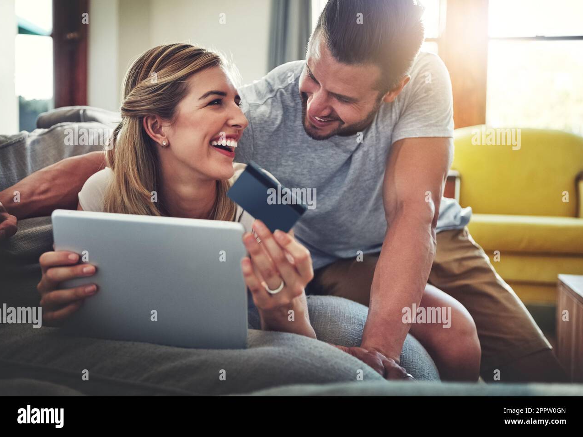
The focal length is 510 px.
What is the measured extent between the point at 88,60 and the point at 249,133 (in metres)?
2.51

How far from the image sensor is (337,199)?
141cm

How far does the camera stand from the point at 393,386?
1.58 ft

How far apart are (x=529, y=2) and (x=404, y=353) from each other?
3558 mm

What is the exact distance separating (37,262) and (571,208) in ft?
9.90

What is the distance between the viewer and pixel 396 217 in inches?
46.6

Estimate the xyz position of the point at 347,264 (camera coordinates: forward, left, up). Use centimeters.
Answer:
(148, -16, -13)

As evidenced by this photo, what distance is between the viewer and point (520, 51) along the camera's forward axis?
148 inches

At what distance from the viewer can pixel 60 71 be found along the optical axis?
334cm

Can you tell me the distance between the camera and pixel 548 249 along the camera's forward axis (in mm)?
2474

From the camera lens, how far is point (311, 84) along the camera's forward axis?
127 cm

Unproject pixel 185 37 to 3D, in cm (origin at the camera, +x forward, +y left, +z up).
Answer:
(362, 75, 129)

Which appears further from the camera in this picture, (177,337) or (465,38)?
(465,38)

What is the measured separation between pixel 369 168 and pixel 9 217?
0.89m

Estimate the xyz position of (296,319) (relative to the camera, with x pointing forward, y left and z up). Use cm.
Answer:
(92, -1, -18)

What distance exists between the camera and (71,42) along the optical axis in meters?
3.35

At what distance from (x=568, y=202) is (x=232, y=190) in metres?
2.97

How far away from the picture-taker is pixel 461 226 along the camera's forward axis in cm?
166

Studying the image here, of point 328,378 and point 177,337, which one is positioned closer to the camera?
point 328,378
